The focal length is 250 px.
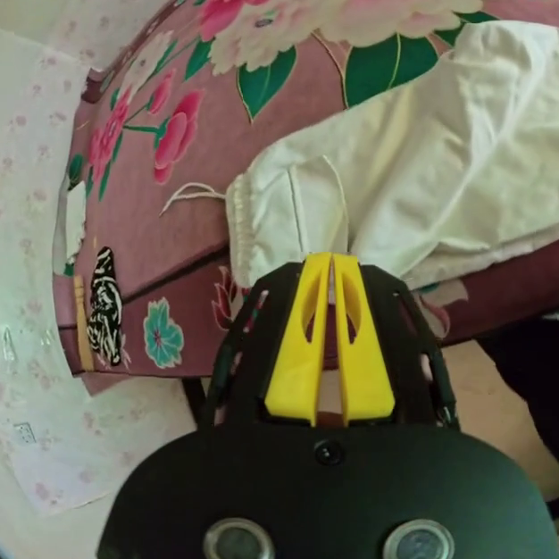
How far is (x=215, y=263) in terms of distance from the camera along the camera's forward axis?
412 millimetres

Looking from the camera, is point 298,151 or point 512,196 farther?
point 298,151

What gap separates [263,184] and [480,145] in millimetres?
261

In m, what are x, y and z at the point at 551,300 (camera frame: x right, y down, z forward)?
(0.283, 0.032, 0.160)

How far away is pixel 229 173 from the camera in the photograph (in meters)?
0.398

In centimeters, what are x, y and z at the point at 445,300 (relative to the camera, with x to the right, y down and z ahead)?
(17.4, 2.6, 22.7)

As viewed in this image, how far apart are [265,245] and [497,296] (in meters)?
0.273

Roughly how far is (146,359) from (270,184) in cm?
53.8

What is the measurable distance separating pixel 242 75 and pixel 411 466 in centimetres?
59.1

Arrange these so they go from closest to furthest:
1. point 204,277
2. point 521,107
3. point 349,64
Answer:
point 521,107 → point 349,64 → point 204,277

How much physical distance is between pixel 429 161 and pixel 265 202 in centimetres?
19.8

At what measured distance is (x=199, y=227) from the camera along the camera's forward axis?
439mm

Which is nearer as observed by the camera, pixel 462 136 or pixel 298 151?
pixel 462 136

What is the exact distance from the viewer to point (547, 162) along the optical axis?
13.7cm

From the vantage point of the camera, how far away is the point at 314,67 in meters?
0.308

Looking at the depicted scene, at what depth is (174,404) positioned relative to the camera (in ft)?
4.710

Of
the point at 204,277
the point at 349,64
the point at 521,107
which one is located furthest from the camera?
the point at 204,277

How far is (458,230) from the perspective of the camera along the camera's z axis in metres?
0.200

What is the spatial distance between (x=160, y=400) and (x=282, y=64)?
1679 mm

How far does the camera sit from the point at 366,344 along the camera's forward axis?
0.075 meters

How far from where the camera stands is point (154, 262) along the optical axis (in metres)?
0.538

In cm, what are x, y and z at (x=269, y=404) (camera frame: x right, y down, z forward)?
(-0.4, 3.5, 6.6)

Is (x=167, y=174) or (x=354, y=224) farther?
(x=167, y=174)
